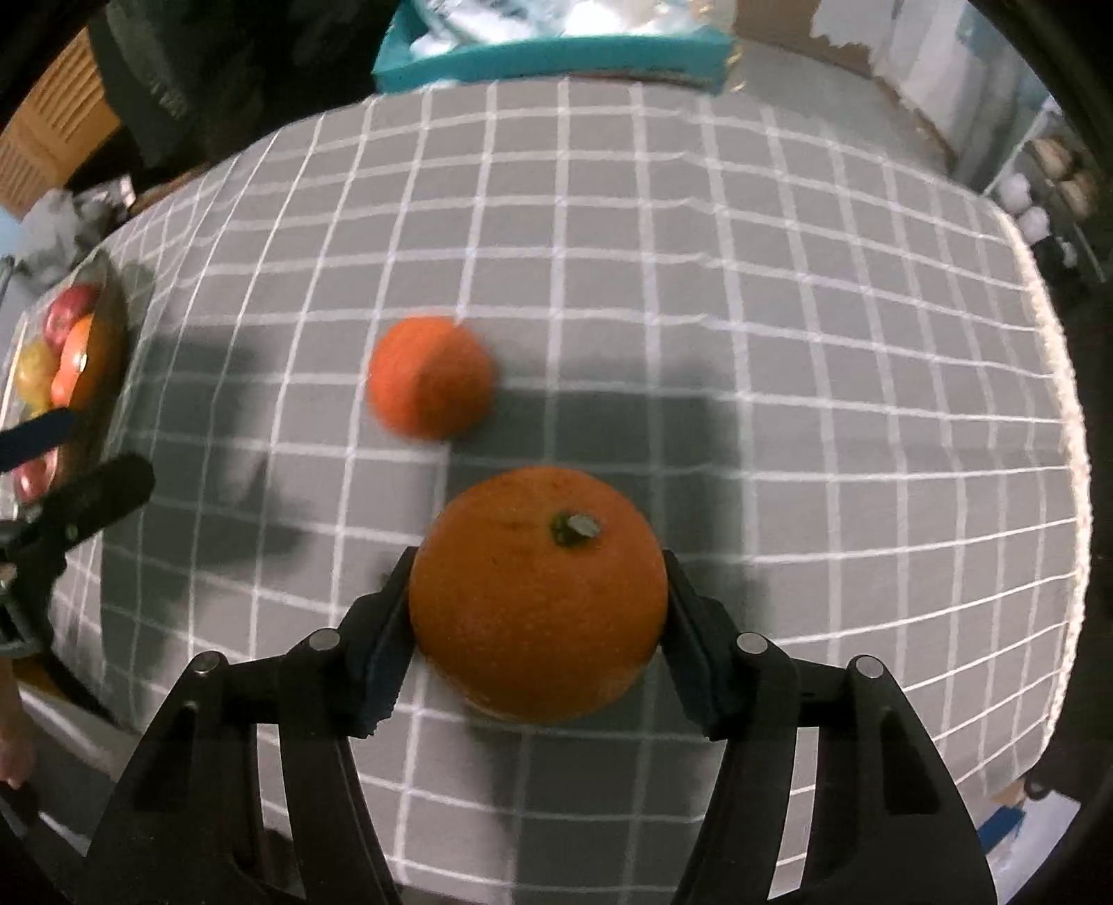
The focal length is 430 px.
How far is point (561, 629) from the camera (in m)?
0.072
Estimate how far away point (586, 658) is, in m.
0.073
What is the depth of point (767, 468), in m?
0.151
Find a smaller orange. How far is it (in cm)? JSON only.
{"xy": [430, 375], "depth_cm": 13.1}
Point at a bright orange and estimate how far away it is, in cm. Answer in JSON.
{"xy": [542, 617], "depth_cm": 7.2}
